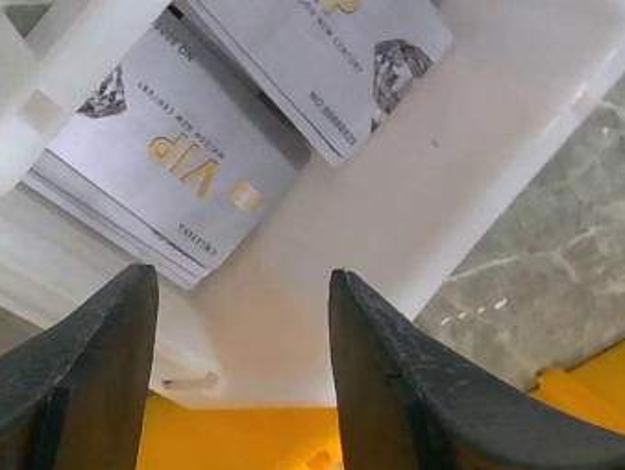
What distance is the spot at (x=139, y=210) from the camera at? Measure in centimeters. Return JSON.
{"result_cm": 23}
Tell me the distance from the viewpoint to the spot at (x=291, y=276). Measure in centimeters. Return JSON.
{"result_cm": 23}
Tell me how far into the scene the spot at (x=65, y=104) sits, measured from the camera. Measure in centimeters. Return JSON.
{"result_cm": 13}
